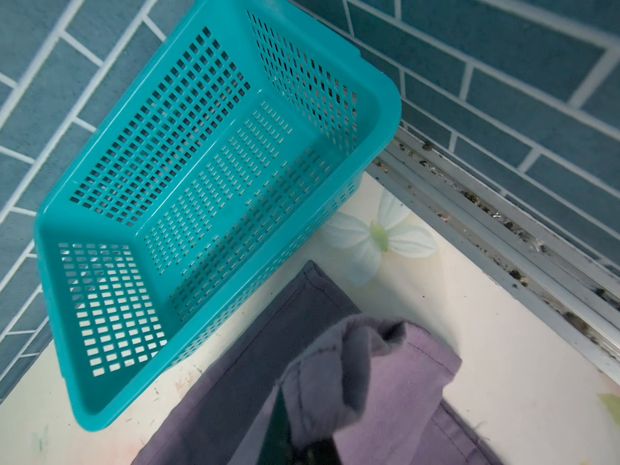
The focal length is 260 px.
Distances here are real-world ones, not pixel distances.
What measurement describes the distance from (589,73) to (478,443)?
0.234 meters

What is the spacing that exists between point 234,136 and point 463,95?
261mm

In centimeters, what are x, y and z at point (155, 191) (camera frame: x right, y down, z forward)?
(-21.9, -5.4, 35.5)

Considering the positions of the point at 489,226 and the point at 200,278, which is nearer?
the point at 489,226

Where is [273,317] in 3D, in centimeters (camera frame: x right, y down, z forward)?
(-4.0, 8.6, 27.9)

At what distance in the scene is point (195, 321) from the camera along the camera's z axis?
0.614ft

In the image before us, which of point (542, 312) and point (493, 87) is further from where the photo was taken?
point (542, 312)

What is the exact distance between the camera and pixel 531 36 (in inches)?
5.71

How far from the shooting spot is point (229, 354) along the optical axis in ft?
0.938

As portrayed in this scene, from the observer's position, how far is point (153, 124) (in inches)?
12.00

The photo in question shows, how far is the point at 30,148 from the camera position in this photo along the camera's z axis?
25.7cm

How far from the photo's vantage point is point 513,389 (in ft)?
0.684

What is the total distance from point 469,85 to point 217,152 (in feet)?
0.945

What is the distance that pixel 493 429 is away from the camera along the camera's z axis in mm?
206

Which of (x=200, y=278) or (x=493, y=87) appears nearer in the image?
(x=493, y=87)

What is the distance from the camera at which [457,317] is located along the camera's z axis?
0.754 feet

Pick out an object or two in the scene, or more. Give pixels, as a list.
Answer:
- leg hems [380, 371]

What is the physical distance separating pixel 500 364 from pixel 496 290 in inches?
2.12
